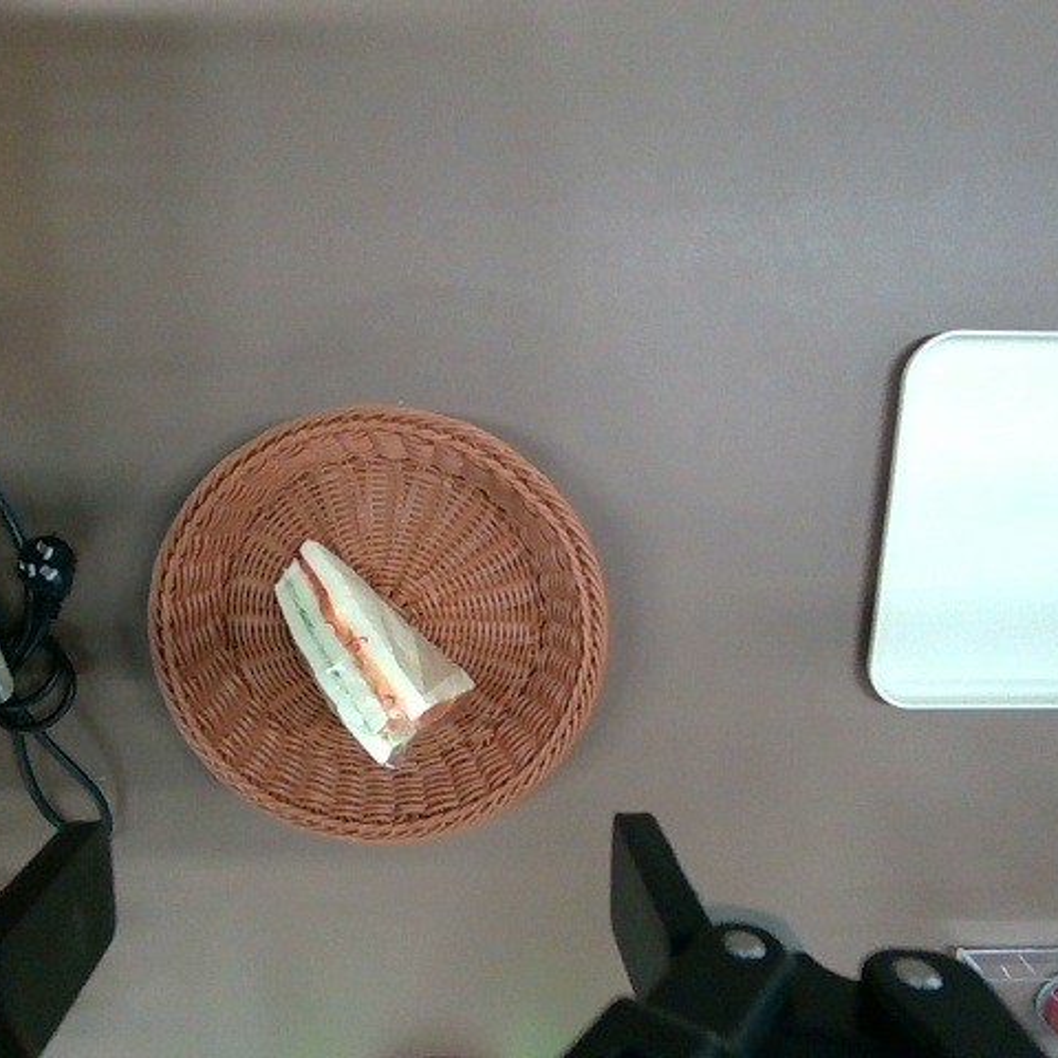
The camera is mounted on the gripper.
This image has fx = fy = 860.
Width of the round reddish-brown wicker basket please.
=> 29.1 cm, roughly.
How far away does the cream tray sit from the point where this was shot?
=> The depth is 58.9 cm.
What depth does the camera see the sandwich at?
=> The depth is 50.3 cm.
